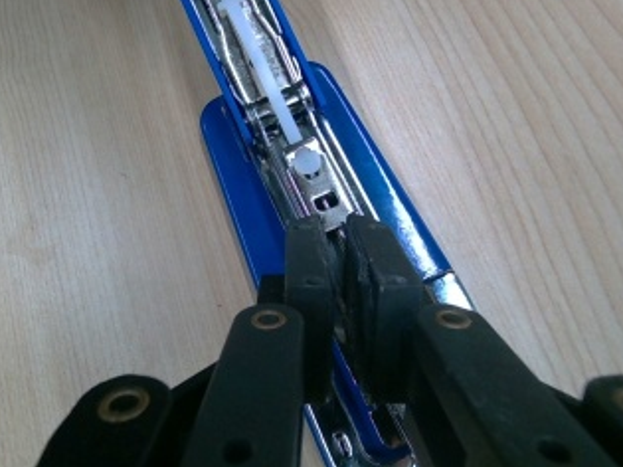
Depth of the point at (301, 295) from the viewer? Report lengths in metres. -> 0.075 metres.
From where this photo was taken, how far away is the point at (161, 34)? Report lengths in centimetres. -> 16.5 centimetres.
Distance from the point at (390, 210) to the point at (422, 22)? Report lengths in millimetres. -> 86 millimetres.
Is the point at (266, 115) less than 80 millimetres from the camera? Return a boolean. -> False
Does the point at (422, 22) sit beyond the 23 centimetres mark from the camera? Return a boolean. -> False
